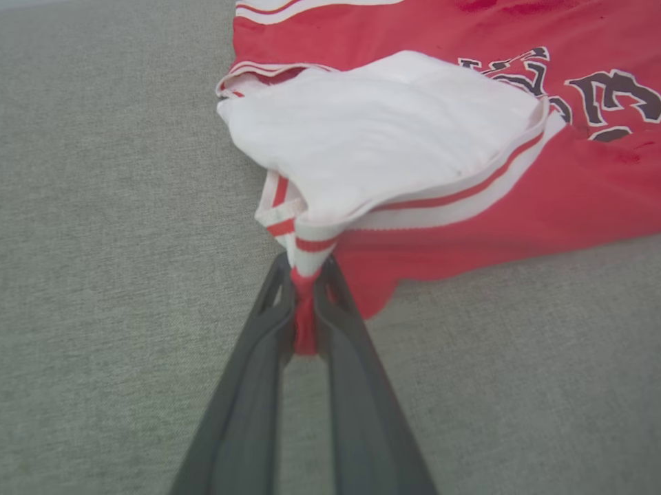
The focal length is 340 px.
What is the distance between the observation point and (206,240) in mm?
167

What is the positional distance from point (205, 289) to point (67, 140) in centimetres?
13.2

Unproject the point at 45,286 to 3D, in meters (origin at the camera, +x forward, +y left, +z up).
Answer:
(0.153, 0.135, -0.018)

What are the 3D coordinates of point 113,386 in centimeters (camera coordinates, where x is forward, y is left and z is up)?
(13.9, 9.1, -5.9)

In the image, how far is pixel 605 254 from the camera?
0.180 m

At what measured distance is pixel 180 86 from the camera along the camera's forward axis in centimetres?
21.3

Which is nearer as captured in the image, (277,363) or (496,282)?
(277,363)

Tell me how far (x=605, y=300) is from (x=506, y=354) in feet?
0.208

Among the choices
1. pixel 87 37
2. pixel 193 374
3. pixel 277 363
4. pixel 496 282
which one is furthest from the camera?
pixel 87 37

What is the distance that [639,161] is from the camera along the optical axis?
20.0 cm

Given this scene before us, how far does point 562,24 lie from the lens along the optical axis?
0.265 m

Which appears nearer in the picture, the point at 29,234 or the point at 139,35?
the point at 29,234

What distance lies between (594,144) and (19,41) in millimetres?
416

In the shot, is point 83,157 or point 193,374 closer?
point 193,374

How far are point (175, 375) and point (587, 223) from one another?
0.215m

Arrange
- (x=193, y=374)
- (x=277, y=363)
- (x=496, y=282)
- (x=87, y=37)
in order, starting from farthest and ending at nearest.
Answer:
(x=87, y=37)
(x=496, y=282)
(x=193, y=374)
(x=277, y=363)

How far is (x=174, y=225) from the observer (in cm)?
16.9

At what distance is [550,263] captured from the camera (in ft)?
0.577

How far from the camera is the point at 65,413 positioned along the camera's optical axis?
13.4 cm

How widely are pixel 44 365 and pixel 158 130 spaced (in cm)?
13.5

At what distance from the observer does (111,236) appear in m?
0.165

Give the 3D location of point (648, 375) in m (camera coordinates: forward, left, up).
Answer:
(0.161, -0.154, -0.062)

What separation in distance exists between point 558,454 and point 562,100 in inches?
8.27
